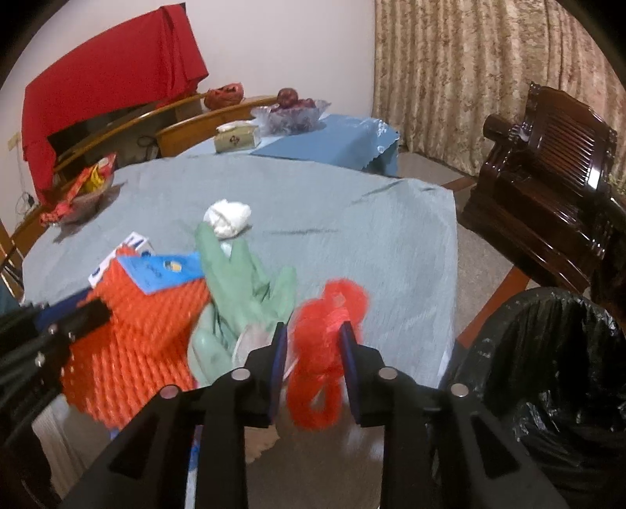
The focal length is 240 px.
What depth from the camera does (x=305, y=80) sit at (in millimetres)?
1531

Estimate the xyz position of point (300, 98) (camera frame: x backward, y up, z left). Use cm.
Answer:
(-162.6, 138.8, 10.5)

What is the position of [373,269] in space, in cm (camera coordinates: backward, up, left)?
(-23.9, -0.2, -6.0)

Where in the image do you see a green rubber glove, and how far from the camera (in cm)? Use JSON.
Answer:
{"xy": [239, 286], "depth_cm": 17.7}

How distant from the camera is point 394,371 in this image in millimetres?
76

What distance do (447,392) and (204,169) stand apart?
1.948 feet

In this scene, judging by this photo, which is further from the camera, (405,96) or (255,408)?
(405,96)

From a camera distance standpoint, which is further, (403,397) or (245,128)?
(245,128)

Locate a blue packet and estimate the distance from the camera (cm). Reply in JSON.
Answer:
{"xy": [164, 270], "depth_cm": 16.3}

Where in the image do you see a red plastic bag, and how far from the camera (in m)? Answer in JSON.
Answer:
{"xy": [325, 337], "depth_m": 0.122}

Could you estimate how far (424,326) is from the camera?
173 millimetres

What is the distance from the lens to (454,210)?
0.307m

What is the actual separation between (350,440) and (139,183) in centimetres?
74.5

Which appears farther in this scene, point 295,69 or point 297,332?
point 295,69

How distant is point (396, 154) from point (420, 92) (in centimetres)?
134.0

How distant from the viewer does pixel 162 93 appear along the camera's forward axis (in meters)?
0.832

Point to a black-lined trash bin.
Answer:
(556, 376)

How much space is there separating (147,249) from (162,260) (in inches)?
5.36

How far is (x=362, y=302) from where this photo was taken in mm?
156

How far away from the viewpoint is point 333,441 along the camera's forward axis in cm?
12.8

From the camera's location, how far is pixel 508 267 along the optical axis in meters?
0.868
